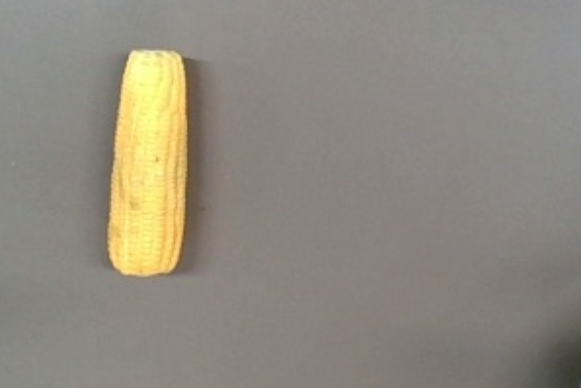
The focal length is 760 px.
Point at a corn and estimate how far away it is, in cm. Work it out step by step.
Position in the image: (151, 127)
Edge pixels: (142, 276), (158, 50)
Size in pixels = sqrt((158 - 142)^2 + (276 - 50)^2) = 227 px
Actual size: about 15.2 cm
Distance = focal length * actual size / size in pixels = 760 * 15.2 / 227 = 50.9 cm
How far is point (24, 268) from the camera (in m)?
0.562
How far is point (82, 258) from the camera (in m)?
0.559
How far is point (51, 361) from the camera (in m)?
0.575
